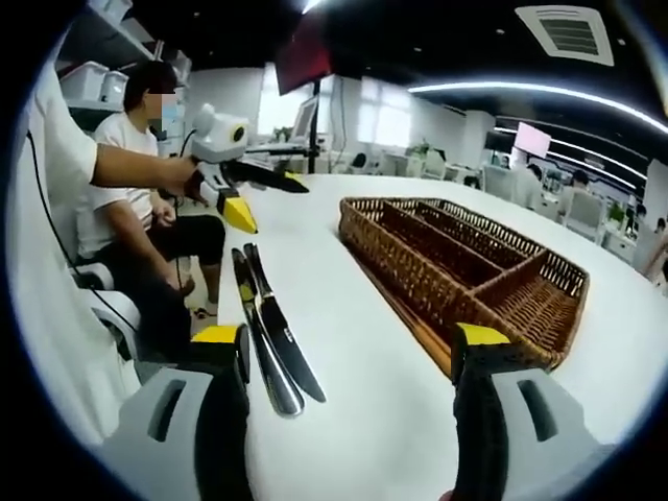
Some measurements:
How distant is the wicker tray located at (x=459, y=273) from the knives located at (x=269, y=339) (cm)?
22.6
How far from the camera would you say the point at (x=301, y=186) is (cm)?
34.4
What is the distance between the camera and the knives located at (x=269, y=339) (cm)?
15.7
Any idea how far the point at (x=338, y=346) is from the point at (x=446, y=289) (cm)?
9.9
Tell me by how much the point at (x=208, y=199) is farther from the camera than the point at (x=338, y=346). (in cm)
7.2
Please give distance of the point at (x=208, y=199) from the point at (x=328, y=219). (in cm)
25.0
What's the camera depth reading for the wicker tray located at (x=459, y=273) (cm)?
24.7
I want to know how far the point at (x=229, y=229) is from the point at (x=319, y=256). (in cm)
17.5
